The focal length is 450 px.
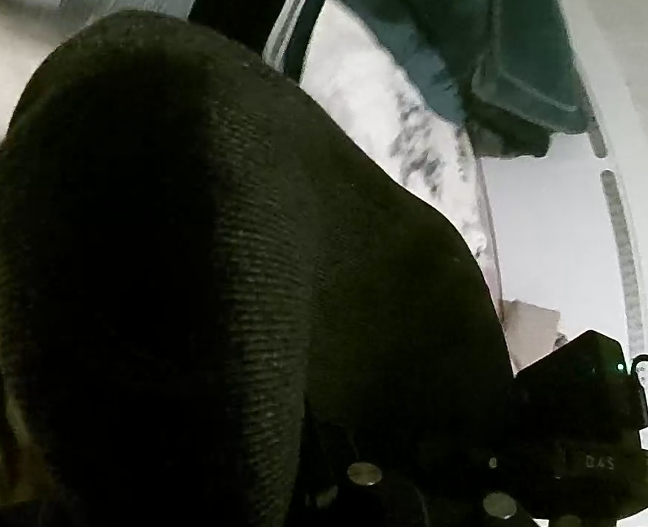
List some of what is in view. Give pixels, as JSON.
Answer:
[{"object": "black knit garment", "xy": [225, 249]}]

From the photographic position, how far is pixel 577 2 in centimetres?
94.5

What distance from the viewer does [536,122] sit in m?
0.666

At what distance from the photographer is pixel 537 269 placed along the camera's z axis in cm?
90.6

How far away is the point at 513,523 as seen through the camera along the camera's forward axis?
7.1cm

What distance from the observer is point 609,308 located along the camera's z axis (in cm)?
81.0

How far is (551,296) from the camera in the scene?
87.8cm

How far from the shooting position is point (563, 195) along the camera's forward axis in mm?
906

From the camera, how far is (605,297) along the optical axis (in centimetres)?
82.0

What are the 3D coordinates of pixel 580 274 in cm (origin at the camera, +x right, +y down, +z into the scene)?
(55.2, 2.4, 85.5)
